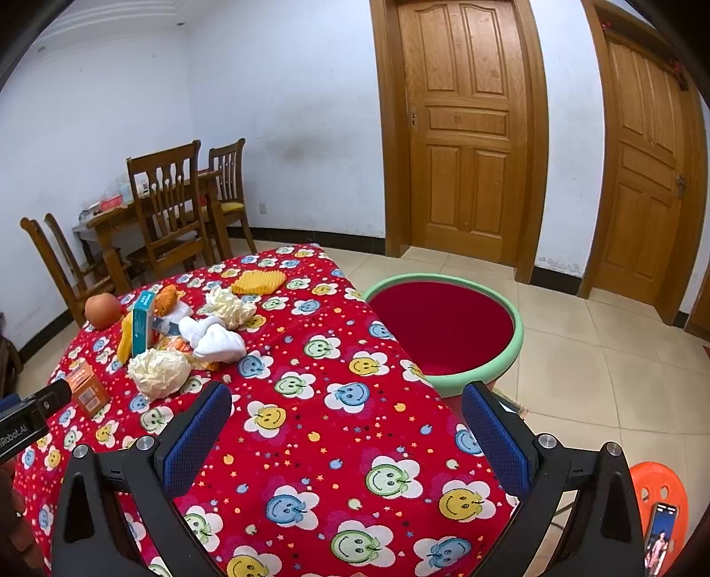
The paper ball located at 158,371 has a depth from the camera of 21.0 centimeters.
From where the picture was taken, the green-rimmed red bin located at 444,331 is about 48.7 centimeters away.
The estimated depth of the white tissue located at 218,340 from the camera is 23.9 centimeters.
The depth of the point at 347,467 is 17.1 centimeters.
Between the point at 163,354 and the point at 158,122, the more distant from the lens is the point at 158,122.
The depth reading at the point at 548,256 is 127.8 centimeters.
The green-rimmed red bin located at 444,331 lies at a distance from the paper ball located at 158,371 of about 45.5 centimeters.
